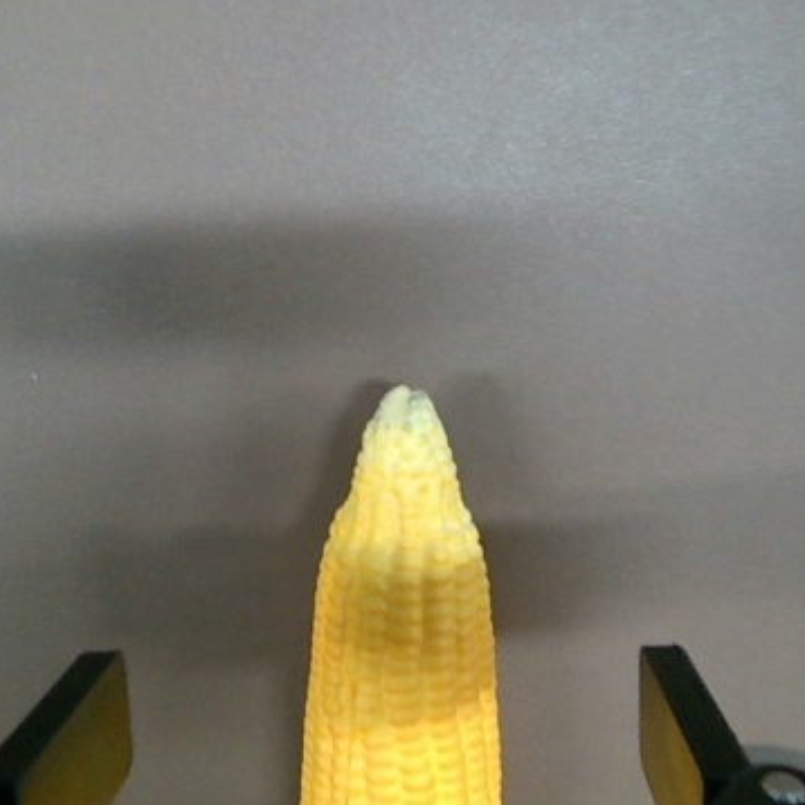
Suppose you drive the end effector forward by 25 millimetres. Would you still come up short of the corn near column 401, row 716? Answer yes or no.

No

